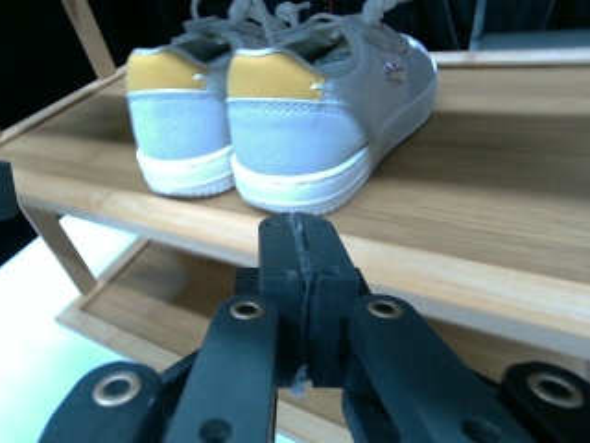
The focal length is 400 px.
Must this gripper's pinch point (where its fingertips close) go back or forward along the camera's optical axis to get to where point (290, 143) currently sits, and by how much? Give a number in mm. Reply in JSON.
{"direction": "forward", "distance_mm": 47}

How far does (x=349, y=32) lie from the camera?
179mm

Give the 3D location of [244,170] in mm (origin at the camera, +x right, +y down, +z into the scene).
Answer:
(-23, -22, 177)

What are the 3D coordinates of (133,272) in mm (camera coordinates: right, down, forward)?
(-181, 57, 434)

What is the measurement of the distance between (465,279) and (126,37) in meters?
1.64

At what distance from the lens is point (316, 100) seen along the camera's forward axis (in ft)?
0.50

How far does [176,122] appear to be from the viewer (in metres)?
0.18

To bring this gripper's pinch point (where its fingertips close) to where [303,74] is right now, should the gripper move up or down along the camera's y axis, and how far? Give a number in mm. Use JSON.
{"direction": "up", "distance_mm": 60}

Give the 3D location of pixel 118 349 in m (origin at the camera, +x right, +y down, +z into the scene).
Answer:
(-0.161, 0.117, 0.351)

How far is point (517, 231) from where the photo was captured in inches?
6.16

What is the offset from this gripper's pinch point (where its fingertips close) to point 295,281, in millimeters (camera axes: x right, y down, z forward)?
(2, 3, -48)

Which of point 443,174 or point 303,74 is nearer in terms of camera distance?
point 303,74

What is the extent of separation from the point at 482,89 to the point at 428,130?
0.191 feet

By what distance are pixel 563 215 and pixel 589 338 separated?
59 millimetres

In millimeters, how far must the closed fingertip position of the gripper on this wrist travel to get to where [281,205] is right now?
62

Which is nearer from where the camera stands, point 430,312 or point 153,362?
point 430,312

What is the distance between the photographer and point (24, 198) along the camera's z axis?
0.23 m

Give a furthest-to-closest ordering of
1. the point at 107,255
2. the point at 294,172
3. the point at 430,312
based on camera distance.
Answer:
the point at 107,255 → the point at 294,172 → the point at 430,312

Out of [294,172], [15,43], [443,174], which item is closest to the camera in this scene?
[294,172]

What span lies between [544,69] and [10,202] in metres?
0.31

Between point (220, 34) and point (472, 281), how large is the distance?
0.546 ft

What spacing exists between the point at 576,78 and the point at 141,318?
38.4 cm

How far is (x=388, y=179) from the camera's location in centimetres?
19.4

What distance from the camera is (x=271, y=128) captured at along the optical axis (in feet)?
0.52

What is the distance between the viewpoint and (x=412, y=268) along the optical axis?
0.465ft

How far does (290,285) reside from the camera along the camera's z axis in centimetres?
6.5

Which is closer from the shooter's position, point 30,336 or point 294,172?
point 294,172
